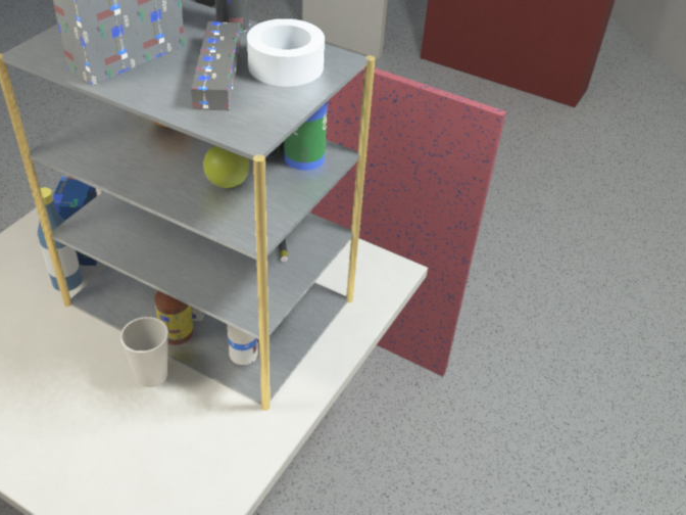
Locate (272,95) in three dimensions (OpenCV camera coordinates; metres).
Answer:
(-0.102, -0.232, 1.105)

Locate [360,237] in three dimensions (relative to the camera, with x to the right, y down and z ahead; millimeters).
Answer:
(49, -55, 2135)

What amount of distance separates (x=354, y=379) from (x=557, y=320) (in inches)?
27.85

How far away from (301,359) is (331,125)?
72.7 cm

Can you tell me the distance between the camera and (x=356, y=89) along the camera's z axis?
6.035 ft

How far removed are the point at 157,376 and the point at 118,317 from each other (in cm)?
18.9

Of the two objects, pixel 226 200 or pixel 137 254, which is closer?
pixel 226 200

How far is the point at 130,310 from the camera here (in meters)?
1.509

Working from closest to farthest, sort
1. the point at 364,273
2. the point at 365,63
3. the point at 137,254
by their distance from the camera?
1. the point at 365,63
2. the point at 137,254
3. the point at 364,273

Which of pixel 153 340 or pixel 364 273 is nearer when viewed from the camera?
pixel 153 340

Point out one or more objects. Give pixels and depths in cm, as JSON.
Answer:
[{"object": "bottle", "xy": [175, 318], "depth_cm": 140.1}, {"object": "box", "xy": [216, 66], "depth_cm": 108.9}, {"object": "cup", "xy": [143, 339], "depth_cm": 138.5}]

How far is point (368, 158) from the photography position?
195.1cm

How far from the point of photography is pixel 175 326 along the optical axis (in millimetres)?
1416

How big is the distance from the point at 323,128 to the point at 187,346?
504 mm

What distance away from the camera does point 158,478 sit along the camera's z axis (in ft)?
4.126

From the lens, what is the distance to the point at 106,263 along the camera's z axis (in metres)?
1.351

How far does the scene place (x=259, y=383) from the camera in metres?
1.398

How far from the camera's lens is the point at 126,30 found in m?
1.096
